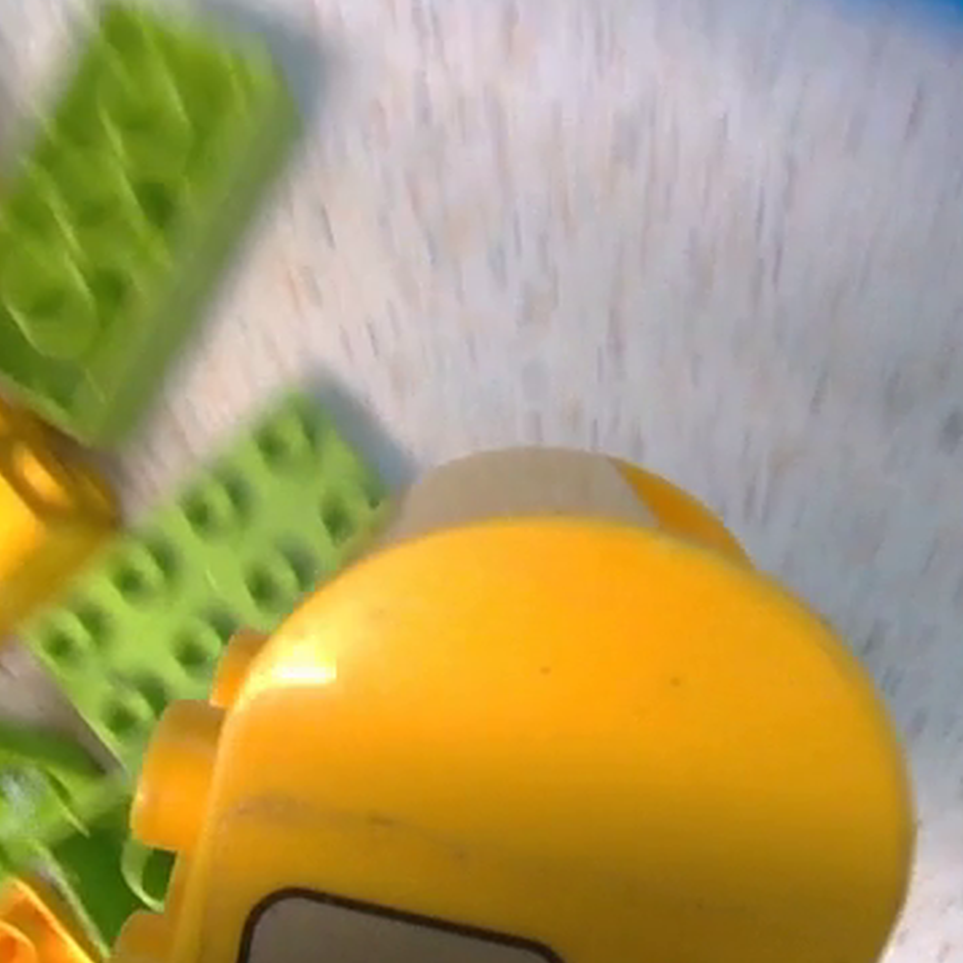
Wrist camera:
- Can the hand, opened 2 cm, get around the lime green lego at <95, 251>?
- No.
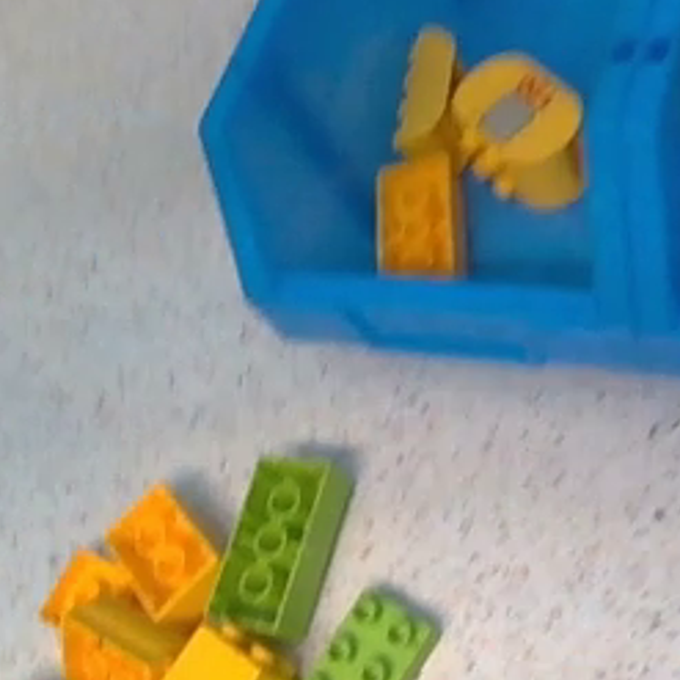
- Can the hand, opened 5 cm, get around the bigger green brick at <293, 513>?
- Yes.
